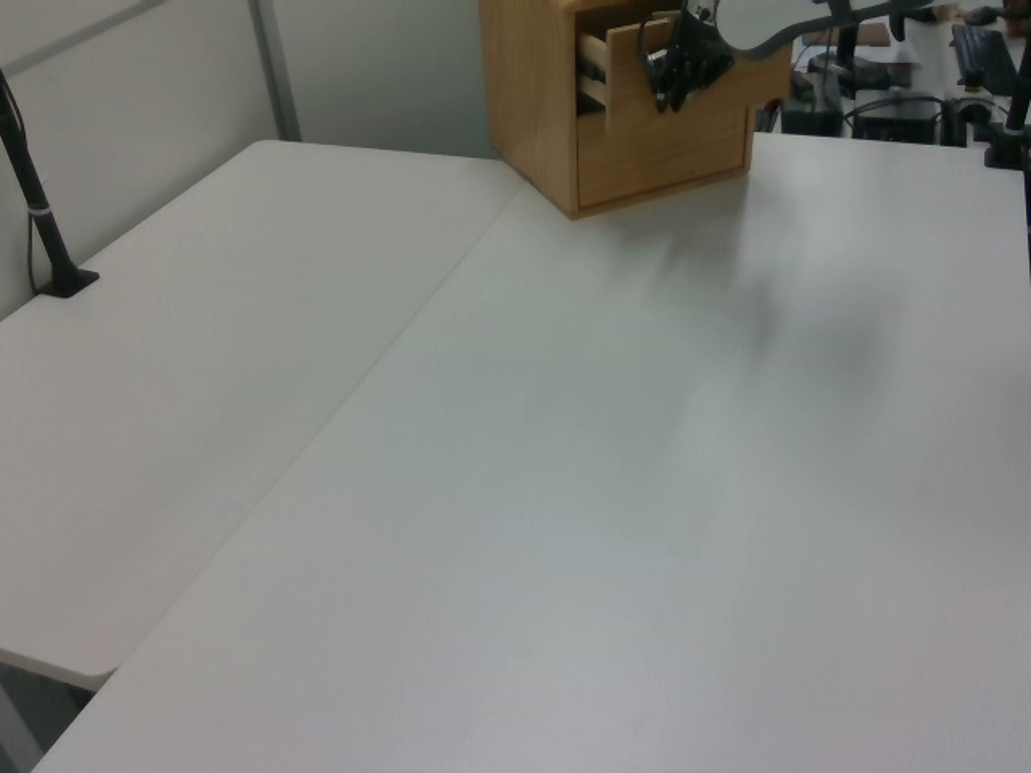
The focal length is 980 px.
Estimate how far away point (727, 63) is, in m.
1.339
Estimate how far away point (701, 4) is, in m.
1.208
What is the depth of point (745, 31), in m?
1.082
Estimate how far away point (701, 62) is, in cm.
131.3
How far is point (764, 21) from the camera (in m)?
1.065
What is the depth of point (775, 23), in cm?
106.1
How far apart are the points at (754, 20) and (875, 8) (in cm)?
12.9
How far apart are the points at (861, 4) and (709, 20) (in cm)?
25.5
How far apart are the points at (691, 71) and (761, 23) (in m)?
0.271
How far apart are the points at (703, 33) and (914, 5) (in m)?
0.319
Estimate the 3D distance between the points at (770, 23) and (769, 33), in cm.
1.1
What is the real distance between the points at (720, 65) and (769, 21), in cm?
28.2
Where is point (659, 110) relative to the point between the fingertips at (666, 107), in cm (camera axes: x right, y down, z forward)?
-1.1, 0.8, -1.1
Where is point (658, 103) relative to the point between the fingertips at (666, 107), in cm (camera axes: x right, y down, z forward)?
-1.5, 0.2, -2.3
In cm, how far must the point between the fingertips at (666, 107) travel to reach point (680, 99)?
2.9
